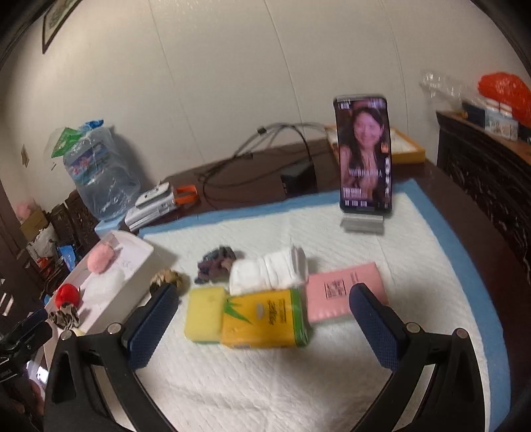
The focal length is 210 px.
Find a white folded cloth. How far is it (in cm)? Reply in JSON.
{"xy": [267, 274], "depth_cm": 18.5}
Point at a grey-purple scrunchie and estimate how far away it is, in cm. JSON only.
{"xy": [215, 260], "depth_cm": 23.7}
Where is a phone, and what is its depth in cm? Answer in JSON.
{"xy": [363, 152], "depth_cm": 23.0}
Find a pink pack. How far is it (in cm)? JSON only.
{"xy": [342, 294], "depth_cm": 15.9}
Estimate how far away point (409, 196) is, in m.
0.265
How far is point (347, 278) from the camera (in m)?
0.169
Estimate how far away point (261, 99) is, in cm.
57.6
